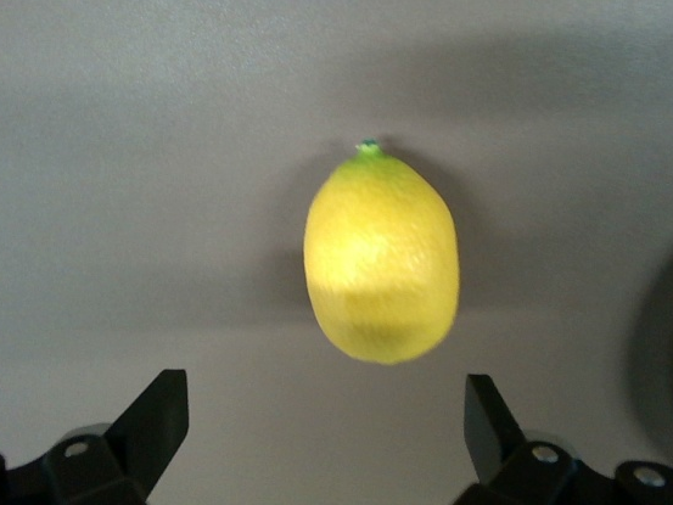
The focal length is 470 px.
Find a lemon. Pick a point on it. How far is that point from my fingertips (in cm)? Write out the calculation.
Where the fingertips would meet: pixel (327, 396), depth ≈ 16.4 cm
Lemon: pixel (381, 250), depth ≈ 17.0 cm
Ahead = object depth − fingertip depth = 17.0 − 16.4 = 0.6 cm
Right of the fingertips ≈ 1.9 cm
Down from the fingertips ≈ -5.1 cm
Total distance = √(ahead² + right² + down²) = √(0.6² + 1.9² + (-5.1)²) = 5.5 cm
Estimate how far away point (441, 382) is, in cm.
25.3
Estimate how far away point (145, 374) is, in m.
0.262
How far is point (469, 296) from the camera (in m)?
0.236
